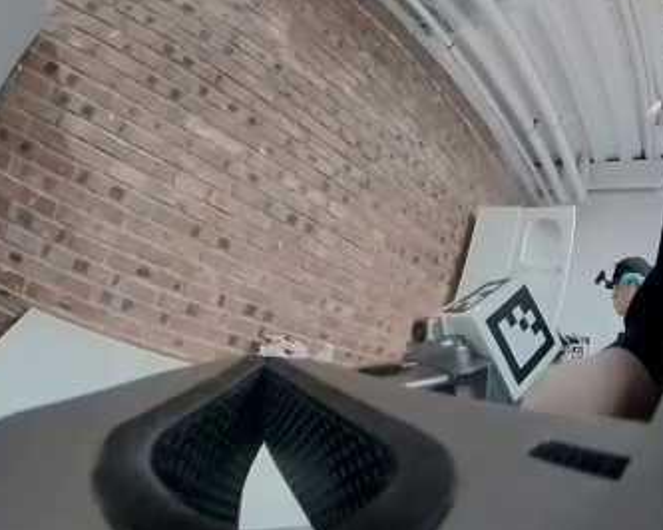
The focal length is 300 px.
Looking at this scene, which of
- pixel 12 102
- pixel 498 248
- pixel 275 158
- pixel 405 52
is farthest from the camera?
pixel 498 248

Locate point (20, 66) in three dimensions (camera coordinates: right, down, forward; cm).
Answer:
(-82.7, -52.2, 42.2)

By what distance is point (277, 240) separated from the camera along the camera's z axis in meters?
1.03

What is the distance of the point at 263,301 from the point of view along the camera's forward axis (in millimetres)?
1038

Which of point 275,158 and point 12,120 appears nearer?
point 12,120

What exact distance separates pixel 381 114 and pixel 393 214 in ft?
1.49

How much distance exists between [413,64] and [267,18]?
855mm

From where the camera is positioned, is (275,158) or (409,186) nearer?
(275,158)

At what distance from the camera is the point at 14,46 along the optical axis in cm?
33.5

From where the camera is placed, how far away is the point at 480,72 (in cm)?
151.4

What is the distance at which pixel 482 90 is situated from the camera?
1.59 meters

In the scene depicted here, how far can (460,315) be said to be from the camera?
0.22 metres

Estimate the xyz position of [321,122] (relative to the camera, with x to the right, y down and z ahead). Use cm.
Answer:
(-2.3, -54.0, 106.8)

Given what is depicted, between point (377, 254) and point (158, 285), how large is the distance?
908mm

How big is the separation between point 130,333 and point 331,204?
0.84 metres

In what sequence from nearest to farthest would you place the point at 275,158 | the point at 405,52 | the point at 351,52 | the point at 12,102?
the point at 12,102 < the point at 275,158 < the point at 351,52 < the point at 405,52

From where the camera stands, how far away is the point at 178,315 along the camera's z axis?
856 millimetres

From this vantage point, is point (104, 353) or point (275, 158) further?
point (275, 158)

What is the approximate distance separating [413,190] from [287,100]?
769 mm

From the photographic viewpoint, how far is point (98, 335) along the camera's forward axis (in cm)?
70.7

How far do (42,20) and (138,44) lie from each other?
0.29 meters

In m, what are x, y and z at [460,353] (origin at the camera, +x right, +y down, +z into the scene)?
(0.090, 0.062, 0.210)

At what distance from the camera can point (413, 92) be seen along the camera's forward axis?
1.39m
